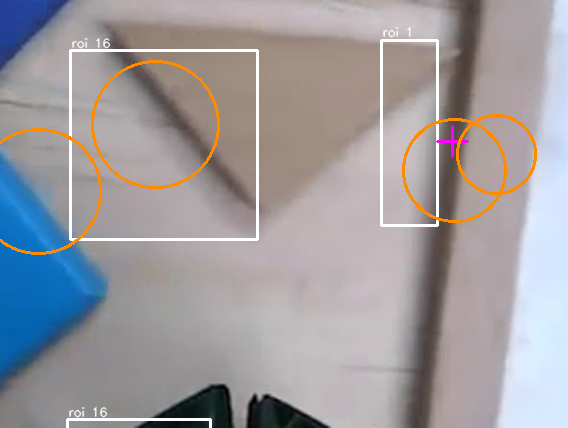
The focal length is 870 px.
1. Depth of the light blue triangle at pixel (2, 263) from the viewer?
Its depth is about 0.130m.
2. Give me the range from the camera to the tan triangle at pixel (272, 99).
It's about 0.130m away.
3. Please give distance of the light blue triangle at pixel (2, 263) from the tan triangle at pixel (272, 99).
They're about 0.047m apart.
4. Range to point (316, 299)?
Maybe 0.133m.
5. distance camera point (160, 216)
Point (160, 216) sits about 0.133m away.
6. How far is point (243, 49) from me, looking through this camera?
That's 0.130m.
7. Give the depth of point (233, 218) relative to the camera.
I'd estimate 0.132m.
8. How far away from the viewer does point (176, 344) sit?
Close to 0.135m.
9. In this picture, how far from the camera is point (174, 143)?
Around 0.132m.
